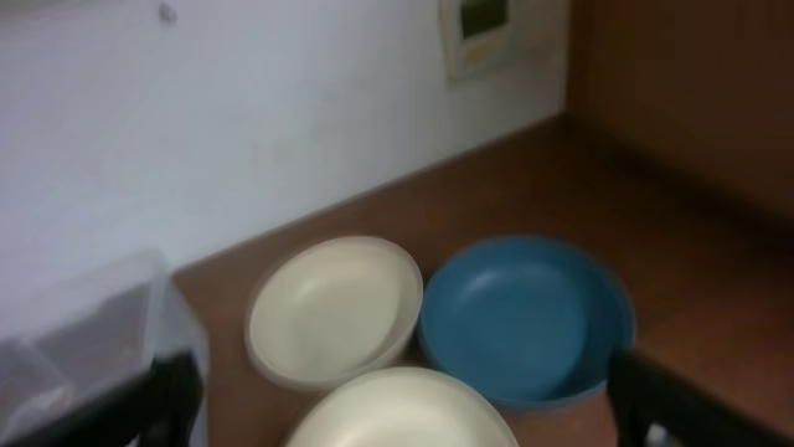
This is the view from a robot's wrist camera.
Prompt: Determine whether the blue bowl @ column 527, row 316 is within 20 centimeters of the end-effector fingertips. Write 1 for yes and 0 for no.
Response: 0

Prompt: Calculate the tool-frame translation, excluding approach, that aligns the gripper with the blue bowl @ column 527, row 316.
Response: 14.5 centimeters to the right / 20.4 centimeters down

